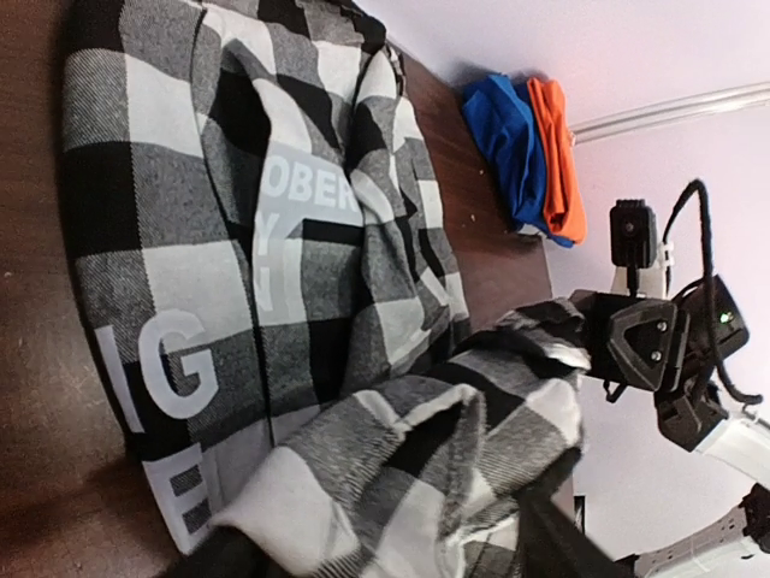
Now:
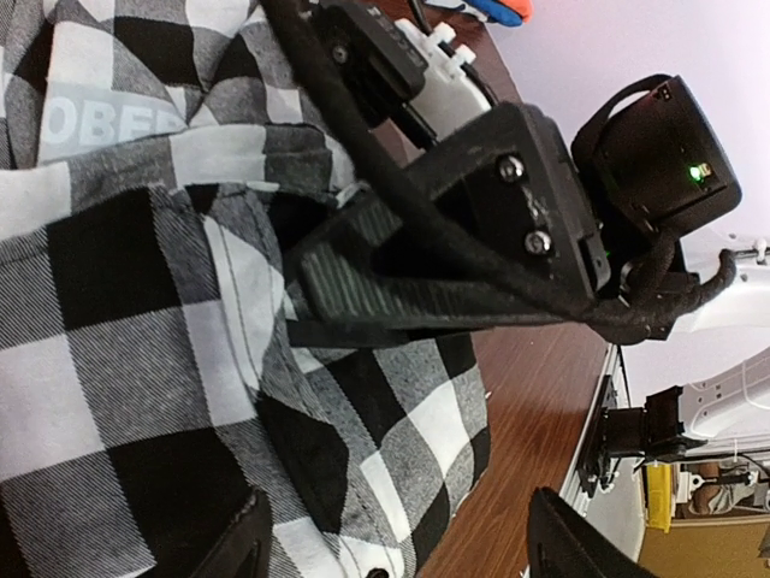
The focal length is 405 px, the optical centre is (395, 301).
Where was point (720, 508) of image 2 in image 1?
out of view
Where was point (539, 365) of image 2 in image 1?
hidden
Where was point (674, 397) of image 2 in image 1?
[627, 569]
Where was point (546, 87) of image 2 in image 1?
hidden
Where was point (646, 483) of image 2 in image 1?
out of view
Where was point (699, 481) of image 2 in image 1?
out of view
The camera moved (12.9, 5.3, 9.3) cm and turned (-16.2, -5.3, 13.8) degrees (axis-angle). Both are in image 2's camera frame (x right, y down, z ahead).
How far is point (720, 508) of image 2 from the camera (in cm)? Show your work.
Match in image 1: out of view, so can't triangulate
Depth ≈ 99.5 cm
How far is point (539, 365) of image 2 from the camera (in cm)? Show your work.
Match in image 1: hidden, so can't triangulate
Depth ≈ 38.1 cm
